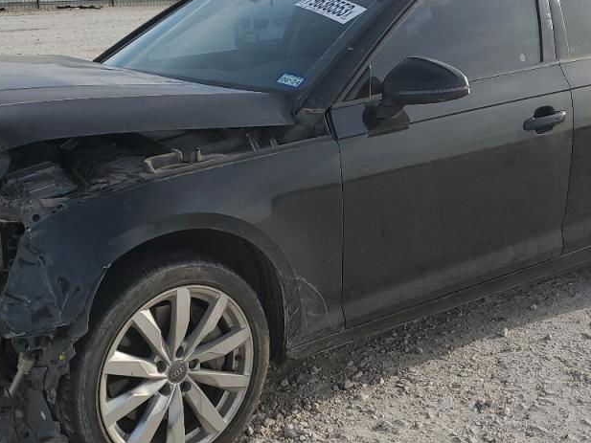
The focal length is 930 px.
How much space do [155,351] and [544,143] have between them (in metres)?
1.98

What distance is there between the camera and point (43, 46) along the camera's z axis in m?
18.6

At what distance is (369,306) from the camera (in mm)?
3636

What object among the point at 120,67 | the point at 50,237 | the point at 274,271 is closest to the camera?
the point at 50,237

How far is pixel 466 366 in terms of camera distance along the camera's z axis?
413cm

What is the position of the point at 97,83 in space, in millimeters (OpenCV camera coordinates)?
(-691, -480, 3223)

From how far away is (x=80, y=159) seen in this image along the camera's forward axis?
3.13 metres

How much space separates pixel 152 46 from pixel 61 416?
2024 millimetres

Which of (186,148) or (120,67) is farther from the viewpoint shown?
(120,67)

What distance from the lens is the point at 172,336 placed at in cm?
308

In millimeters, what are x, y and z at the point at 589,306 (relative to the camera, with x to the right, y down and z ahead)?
(1499, 433, 4822)

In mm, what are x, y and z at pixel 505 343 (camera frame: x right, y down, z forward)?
(970, 566, 4369)

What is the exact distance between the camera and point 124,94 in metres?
3.08

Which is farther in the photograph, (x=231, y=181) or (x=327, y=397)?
(x=327, y=397)

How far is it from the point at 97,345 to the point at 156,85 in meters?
1.00

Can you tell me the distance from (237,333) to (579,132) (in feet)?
6.32

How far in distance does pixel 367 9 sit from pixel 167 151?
3.56 feet

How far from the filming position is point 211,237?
10.6 ft

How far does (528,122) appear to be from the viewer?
400 centimetres

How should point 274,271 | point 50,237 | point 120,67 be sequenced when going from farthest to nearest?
point 120,67, point 274,271, point 50,237

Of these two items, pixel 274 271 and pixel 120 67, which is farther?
pixel 120 67

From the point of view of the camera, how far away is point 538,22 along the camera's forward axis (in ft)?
13.8

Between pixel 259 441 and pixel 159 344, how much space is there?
0.69 meters
